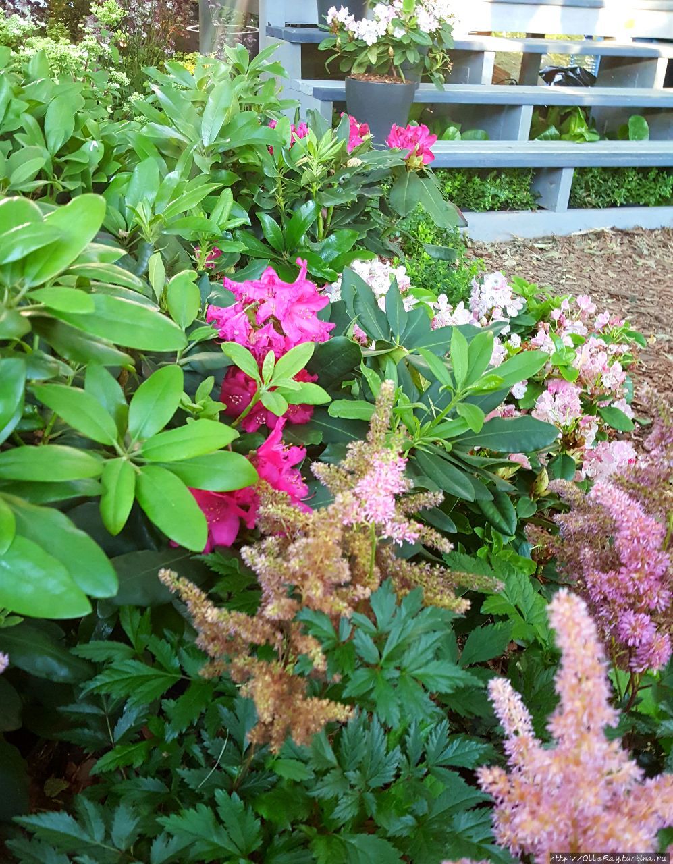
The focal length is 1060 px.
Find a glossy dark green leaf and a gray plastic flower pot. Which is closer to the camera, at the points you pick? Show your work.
Glossy dark green leaf: pixel (512, 435), depth ≈ 126.8 cm
Gray plastic flower pot: pixel (379, 104), depth ≈ 364.9 cm
Comparison: 126.8 < 364.9
Closer to the camera: glossy dark green leaf
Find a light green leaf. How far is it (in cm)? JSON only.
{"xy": [187, 441], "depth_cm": 95.3}
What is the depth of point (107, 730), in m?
1.10
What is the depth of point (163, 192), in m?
1.38
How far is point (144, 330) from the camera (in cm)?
91.2
